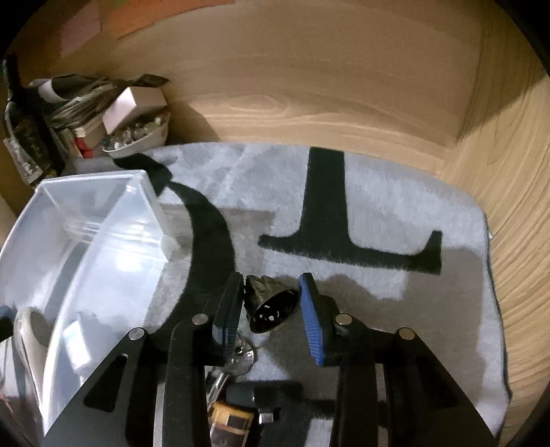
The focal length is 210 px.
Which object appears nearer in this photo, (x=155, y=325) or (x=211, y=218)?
(x=155, y=325)

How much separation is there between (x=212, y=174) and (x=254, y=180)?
46 millimetres

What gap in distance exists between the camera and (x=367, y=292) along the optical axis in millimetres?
136

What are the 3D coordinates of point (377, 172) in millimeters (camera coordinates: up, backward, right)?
(61, -203, 117)

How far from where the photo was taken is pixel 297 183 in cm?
20.4

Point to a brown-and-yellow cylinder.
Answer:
(230, 423)

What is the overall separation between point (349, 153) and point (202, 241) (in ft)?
0.62

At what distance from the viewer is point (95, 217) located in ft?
0.47

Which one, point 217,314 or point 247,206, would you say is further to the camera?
point 247,206

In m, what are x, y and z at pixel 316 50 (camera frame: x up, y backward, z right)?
(0.205, -0.176, 0.054)

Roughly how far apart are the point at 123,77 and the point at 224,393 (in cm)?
41.9

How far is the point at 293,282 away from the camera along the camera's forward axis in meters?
0.14

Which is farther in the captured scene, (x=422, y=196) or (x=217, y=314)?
(x=422, y=196)

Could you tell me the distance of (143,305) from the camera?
129 mm

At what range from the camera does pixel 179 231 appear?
0.17 m

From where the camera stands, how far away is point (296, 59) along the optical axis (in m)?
0.19

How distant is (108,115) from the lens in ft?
0.65

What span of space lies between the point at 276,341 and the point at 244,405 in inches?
1.84

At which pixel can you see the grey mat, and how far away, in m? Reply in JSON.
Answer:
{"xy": [378, 193], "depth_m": 0.192}
